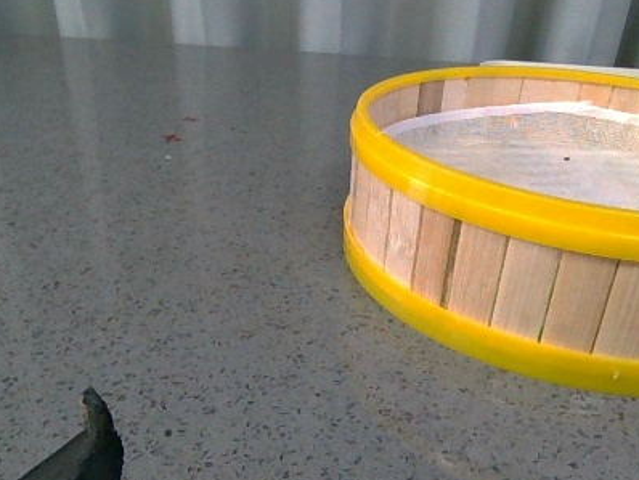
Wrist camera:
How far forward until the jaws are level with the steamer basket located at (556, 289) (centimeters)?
10.8 centimeters.
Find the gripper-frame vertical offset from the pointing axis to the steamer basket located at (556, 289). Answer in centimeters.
3.1 centimeters down.
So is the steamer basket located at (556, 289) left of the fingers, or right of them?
Right.
